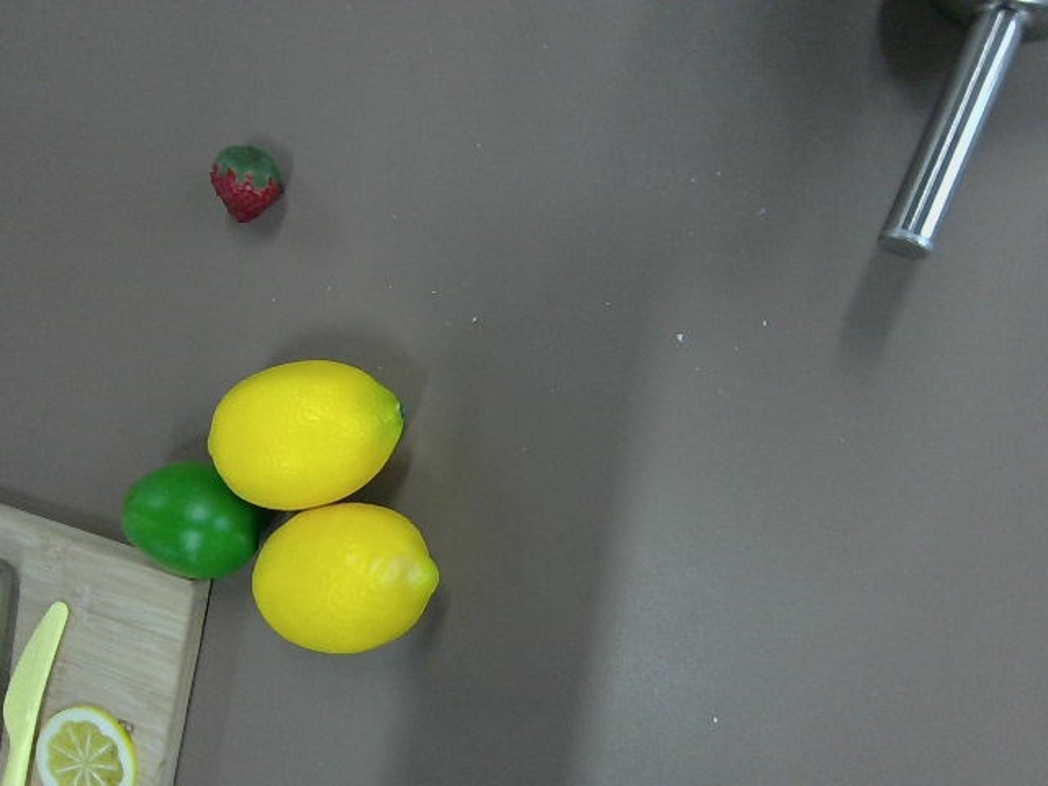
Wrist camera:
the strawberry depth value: 36 cm.
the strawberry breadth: 3 cm.
